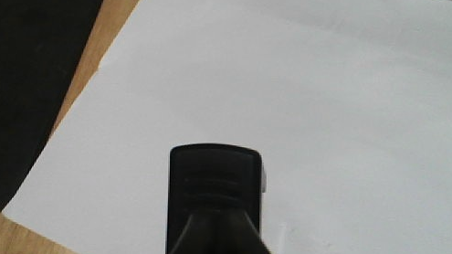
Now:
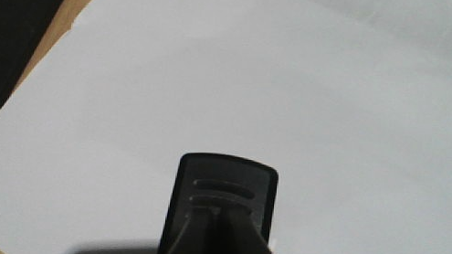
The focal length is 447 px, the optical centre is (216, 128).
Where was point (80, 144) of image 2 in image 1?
[115, 157]
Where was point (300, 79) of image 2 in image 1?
[285, 81]
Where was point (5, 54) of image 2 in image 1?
[47, 94]
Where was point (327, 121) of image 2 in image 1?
[310, 112]
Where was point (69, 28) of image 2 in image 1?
[96, 69]
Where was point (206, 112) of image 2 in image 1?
[212, 118]
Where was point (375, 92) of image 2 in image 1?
[347, 84]
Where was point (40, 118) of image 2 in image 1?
[81, 140]
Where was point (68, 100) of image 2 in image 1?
[100, 124]
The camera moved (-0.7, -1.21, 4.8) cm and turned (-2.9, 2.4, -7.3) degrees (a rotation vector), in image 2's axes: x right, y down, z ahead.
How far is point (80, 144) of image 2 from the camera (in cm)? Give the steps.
Match in image 1: (115, 157)
Lens distortion: small
Corrected for the turn = (115, 157) rotated by (2.9, -2.4, 7.3) degrees = (94, 120)
Shift in y = 120 − 144 = -24 px
Pixels from centre = 120 − 128 = -8 px
Depth = (focal length × move down − pixels from centre × move ahead) / shift = (447 × (-1.21) − (-8) × 4.8) / (-24) = (-540.87 − (-38.4)) / (-24) = -502.47 / (-24) = 20.9 cm
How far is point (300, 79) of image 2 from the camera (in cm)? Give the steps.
Match in image 1: (285, 81)
Lens distortion: small
Corrected for the turn = (285, 81) rotated by (2.9, -2.4, 7.3) degrees = (273, 66)
Shift in x = 273 − 300 = -27 px
Pixels from centre = 273 − 216 = 57 px
Depth = (focal length × move right − pixels from centre × move ahead) / shift = (447 × (-0.7) − 57 × 4.8) / (-27) = (-312.9 − 273.6) / (-27) = -586.5 / (-27) = 21.7 cm
